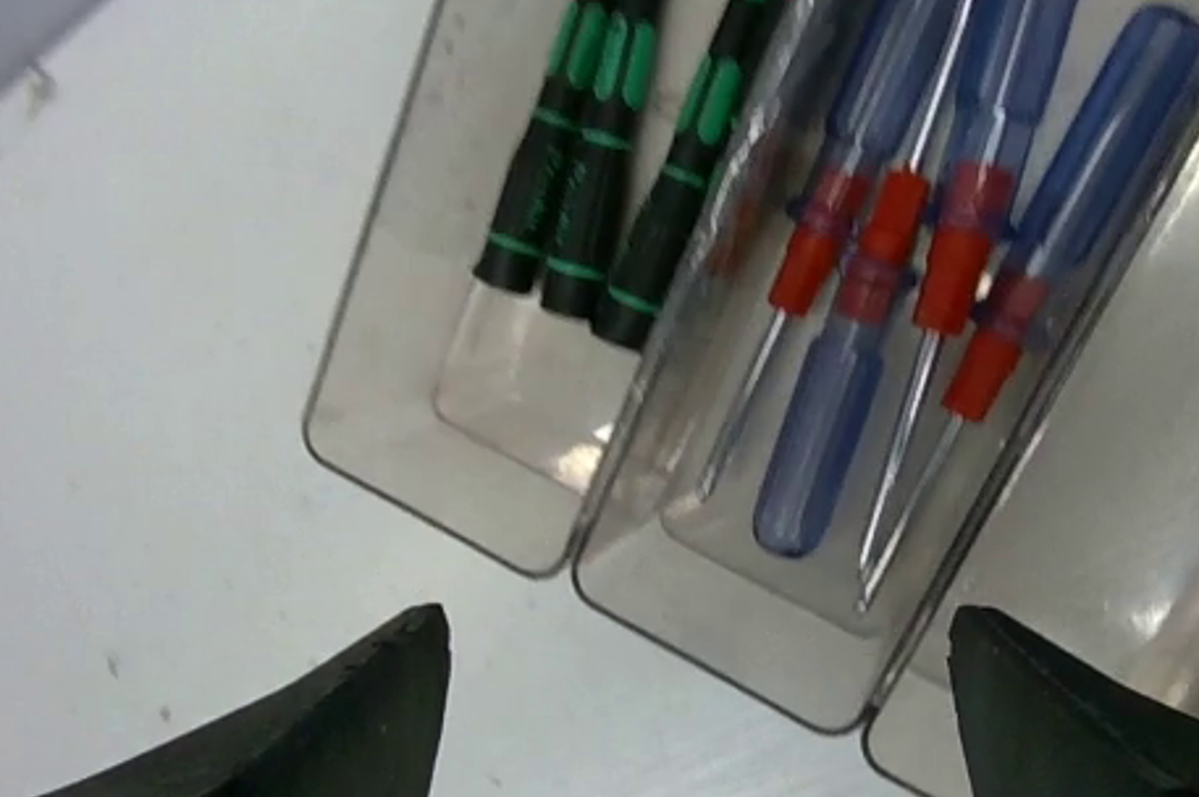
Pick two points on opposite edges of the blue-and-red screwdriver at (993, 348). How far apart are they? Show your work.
Actual span ≈ 16.5 cm
Edges: (861, 588), (1182, 10)
Apparent span = √((1182 - 861)² + (588 - 10)²) = 661 px
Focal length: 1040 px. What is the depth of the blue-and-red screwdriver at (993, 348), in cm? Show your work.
Distance from the camera = focal length · actual span / apparent span = 1040 · 16.5 / 661 = 26.0 cm
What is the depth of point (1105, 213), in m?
0.25
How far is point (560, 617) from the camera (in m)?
0.32
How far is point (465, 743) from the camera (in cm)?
34.2
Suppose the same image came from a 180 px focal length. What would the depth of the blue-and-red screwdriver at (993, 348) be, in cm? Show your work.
Distance from the camera = focal length · actual span / apparent span = 180 · 16.5 / 661 = 4.5 cm
